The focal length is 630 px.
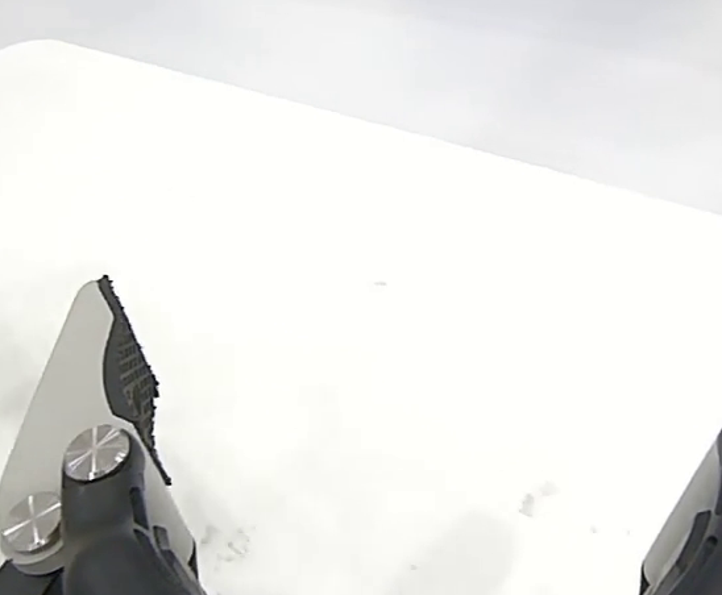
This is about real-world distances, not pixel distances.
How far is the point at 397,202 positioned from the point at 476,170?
6.2 cm

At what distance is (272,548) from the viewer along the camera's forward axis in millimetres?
293

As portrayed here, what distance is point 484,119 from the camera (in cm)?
159.4

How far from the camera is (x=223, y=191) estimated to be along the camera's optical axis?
478 millimetres

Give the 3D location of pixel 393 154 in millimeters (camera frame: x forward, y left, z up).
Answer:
(475, -18, 104)

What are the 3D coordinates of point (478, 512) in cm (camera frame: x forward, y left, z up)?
(28.4, -4.9, -9.7)

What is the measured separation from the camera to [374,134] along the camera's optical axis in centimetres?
49.5

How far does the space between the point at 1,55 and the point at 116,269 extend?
40.4 centimetres

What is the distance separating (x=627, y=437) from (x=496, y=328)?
0.09 meters

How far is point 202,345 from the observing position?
14.97 inches

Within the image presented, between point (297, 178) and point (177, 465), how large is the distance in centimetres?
22.4

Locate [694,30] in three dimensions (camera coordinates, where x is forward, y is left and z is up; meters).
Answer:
(1.738, -0.990, 0.799)

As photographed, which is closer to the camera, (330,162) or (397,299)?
(397,299)

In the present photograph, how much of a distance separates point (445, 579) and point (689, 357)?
163 mm

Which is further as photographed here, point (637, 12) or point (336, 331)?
point (637, 12)

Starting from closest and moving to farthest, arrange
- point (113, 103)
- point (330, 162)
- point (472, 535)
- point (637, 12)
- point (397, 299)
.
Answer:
point (472, 535), point (397, 299), point (330, 162), point (113, 103), point (637, 12)

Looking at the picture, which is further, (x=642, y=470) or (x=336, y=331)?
(x=336, y=331)

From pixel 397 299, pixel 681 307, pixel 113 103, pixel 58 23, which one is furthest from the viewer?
pixel 58 23

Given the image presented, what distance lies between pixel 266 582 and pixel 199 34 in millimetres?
2164

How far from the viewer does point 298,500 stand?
1.003 ft

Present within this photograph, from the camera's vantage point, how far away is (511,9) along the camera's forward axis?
6.492 ft

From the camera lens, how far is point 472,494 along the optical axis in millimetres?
290

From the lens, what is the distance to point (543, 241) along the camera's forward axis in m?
0.39
